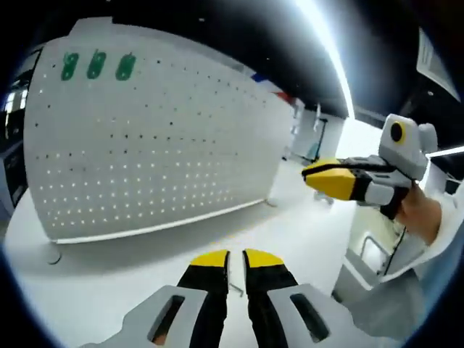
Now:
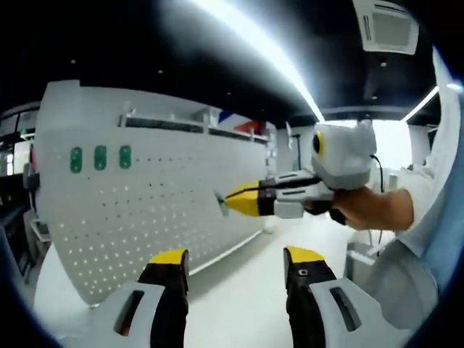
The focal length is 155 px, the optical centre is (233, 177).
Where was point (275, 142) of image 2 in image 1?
[299, 120]
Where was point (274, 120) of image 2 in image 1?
[305, 99]
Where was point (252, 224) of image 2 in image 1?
[256, 191]
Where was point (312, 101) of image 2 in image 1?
[348, 95]
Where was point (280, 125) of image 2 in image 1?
[310, 106]
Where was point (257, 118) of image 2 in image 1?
[288, 91]
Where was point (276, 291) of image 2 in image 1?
hidden
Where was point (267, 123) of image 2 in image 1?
[298, 100]
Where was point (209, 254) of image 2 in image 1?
[196, 209]
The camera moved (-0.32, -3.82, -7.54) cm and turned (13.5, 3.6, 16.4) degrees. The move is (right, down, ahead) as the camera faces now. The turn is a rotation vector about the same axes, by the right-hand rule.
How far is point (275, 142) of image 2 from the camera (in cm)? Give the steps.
Match in image 1: (299, 120)
Lens distortion: too large to triangulate
Estimated depth ≈ 493.0 cm
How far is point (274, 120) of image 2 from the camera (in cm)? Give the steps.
Match in image 1: (305, 99)
Lens distortion: too large to triangulate
Estimated depth ≈ 494.2 cm
